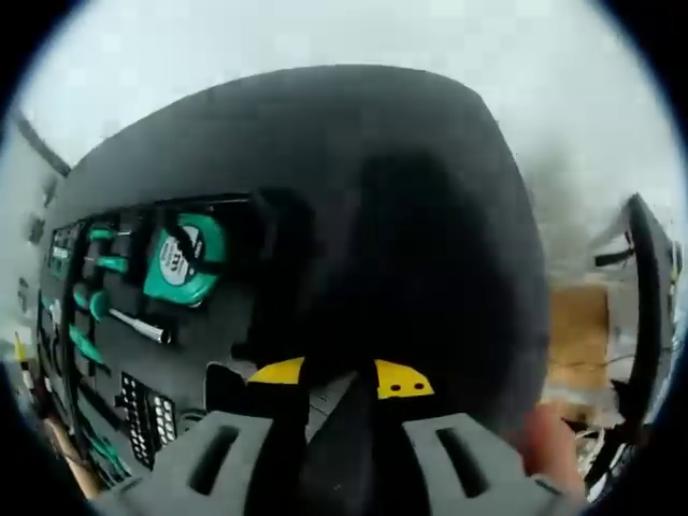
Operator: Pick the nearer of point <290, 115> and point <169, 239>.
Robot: point <169, 239>
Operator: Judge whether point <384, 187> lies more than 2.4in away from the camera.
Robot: yes
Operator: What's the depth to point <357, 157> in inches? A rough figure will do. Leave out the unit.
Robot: 6
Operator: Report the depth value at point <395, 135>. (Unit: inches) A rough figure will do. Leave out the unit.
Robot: 6
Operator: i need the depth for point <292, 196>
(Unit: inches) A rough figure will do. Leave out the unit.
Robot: 6
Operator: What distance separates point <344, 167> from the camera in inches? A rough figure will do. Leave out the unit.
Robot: 6
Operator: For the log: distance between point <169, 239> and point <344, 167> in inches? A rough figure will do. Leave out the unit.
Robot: 5
